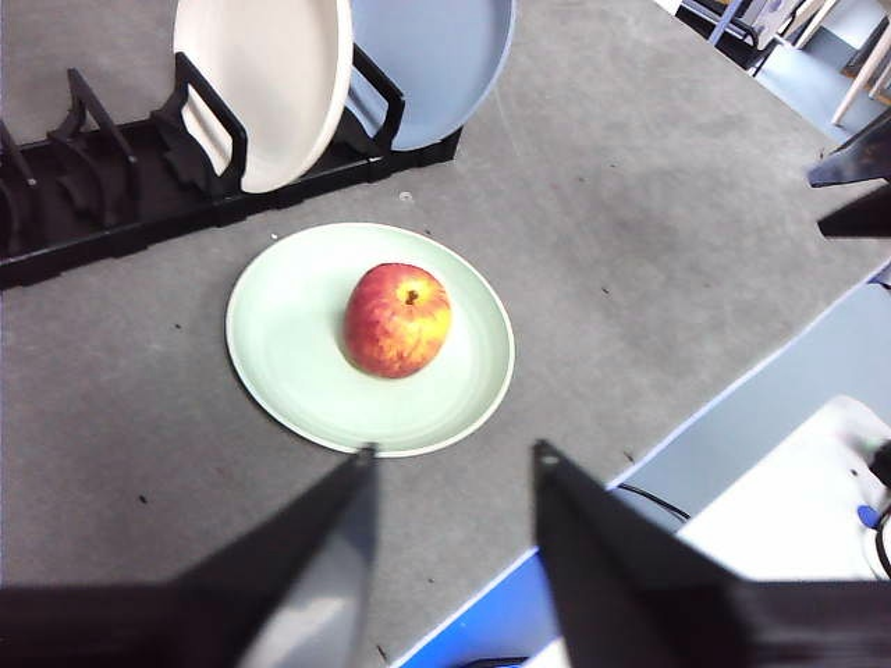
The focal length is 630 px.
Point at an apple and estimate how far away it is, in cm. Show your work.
Location: (397, 320)
Edge pixels: (383, 376), (411, 264)
Size in the image = √((411 − 383)² + (376 − 264)²) = 115 px
Physical size ≈ 7.9 cm
Distance = focal length × physical size / size in the image = 630 × 7.9 / 115 = 43.3 cm
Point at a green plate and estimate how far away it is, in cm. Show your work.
Location: (288, 298)
Edge pixels: (226, 323), (514, 355)
Size in the image = √((514 − 226)² + (355 − 323)²) = 290 px
Physical size ≈ 20.1 cm
Distance = focal length × physical size / size in the image = 630 × 20.1 / 290 = 43.7 cm
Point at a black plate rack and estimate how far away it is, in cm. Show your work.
Location: (88, 195)
Edge pixels: (185, 55), (234, 222)
Size in the image = √((234 − 185)² + (222 − 55)²) = 174 px
Physical size ≈ 12.6 cm
Distance = focal length × physical size / size in the image = 630 × 12.6 / 174 = 45.6 cm
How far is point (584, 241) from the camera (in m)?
0.597
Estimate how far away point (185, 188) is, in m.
0.489
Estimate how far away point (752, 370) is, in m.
0.558
